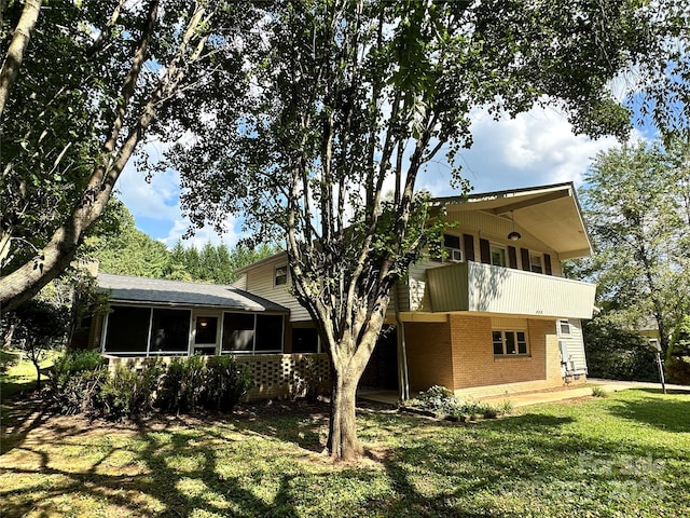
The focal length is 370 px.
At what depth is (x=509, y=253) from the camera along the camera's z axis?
49.2 feet

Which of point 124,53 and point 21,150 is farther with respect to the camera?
point 124,53

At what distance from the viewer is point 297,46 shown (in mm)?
7391

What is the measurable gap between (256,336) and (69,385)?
846cm

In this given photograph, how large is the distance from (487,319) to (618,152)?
679 inches

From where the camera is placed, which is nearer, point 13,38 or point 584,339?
point 13,38

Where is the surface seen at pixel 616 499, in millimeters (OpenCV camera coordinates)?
(3320, 2938, 4539)

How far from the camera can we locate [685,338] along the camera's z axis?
49.6ft

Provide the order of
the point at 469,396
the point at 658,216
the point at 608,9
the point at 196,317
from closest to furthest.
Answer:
the point at 608,9 < the point at 469,396 < the point at 196,317 < the point at 658,216

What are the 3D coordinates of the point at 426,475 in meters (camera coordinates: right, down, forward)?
(1.15, 3.04, 5.21)

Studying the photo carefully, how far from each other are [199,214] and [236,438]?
547 centimetres

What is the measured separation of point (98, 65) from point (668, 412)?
15.3 m

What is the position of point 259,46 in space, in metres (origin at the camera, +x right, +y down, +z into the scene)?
(-1.78, -4.40, 7.70)

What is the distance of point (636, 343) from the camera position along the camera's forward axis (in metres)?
20.6

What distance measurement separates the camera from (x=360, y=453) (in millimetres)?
6023

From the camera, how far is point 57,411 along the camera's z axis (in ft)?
27.8

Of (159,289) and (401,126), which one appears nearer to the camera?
(401,126)

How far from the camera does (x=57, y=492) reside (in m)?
4.46

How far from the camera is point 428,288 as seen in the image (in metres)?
11.5

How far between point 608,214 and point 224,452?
985 inches

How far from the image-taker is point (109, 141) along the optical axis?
456 cm

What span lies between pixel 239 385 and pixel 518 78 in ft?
31.1

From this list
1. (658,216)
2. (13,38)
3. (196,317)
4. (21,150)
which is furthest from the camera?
(658,216)
